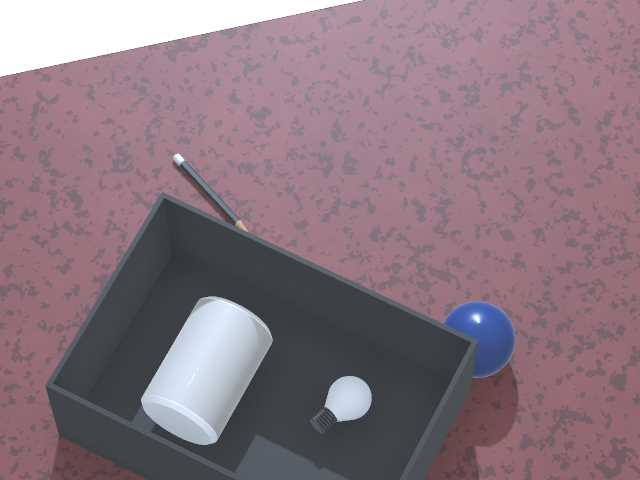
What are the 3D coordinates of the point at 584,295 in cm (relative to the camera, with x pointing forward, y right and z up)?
(210.6, 23.7, -5.0)

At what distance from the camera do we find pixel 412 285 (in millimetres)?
2109

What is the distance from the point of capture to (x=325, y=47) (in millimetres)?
2211

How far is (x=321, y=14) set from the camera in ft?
7.304

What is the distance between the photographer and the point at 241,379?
201.0cm

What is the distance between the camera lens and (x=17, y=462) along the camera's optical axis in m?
2.037

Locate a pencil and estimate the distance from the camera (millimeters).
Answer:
(208,191), 2139 millimeters

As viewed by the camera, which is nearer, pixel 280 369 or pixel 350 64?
pixel 280 369

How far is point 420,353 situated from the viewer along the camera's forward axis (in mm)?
2031

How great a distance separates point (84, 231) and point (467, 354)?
1.291ft

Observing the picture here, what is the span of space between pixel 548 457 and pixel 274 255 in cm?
29.8

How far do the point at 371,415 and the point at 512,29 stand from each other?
16.25 inches

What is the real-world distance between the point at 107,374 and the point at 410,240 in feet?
0.982

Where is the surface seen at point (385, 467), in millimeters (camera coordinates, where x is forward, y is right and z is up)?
(2033, 57, -197)

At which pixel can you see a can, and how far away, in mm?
(207,370), 1992 mm

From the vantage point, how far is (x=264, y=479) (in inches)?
79.85

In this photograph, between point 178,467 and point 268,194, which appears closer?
point 178,467

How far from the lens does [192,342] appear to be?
2.005 m
